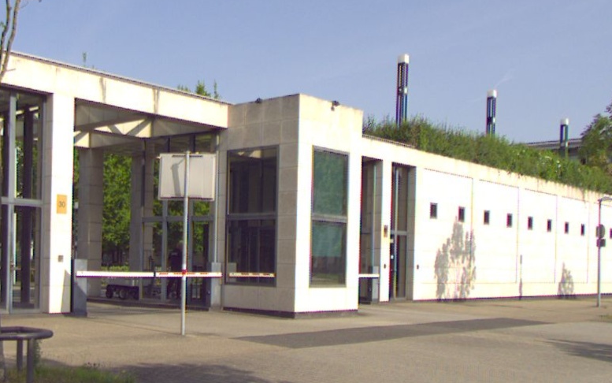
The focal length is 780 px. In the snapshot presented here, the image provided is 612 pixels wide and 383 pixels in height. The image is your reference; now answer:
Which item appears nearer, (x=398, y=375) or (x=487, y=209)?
(x=398, y=375)

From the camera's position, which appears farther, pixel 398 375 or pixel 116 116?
pixel 116 116

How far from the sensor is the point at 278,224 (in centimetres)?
2068

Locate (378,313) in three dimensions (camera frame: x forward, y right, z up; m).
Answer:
(22.56, 1.94, -3.27)

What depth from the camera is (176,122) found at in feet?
75.8

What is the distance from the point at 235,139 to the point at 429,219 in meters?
11.8

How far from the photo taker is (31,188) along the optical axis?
18.6 m

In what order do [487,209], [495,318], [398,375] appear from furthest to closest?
[487,209]
[495,318]
[398,375]

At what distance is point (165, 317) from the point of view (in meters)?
17.6

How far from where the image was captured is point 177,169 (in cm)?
1531

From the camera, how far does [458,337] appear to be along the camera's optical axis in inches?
670

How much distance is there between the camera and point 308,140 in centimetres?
2084

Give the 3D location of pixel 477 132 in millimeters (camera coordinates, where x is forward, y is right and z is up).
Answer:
(36262, 7058, 2316)

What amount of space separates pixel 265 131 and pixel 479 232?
16.0 meters

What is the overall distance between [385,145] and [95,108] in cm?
1151

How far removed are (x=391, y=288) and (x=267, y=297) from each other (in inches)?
495

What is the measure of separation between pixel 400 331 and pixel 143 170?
30.6 feet

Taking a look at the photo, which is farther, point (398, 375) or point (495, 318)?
point (495, 318)

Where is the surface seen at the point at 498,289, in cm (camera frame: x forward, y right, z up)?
(3620, 805, -416)

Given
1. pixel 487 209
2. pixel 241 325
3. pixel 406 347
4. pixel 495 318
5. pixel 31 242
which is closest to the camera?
pixel 406 347

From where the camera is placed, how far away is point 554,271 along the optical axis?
41572mm

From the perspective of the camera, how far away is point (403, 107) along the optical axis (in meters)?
33.1

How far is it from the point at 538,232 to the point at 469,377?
97.2ft
